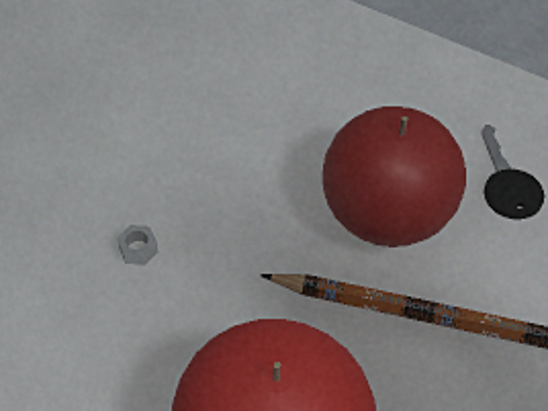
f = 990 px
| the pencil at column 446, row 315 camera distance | 0.43 meters |
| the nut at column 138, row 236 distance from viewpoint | 0.46 meters |
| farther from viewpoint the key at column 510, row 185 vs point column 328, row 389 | The key at column 510, row 185 |
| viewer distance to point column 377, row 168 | 0.42 meters |
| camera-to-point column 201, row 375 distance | 0.35 meters |
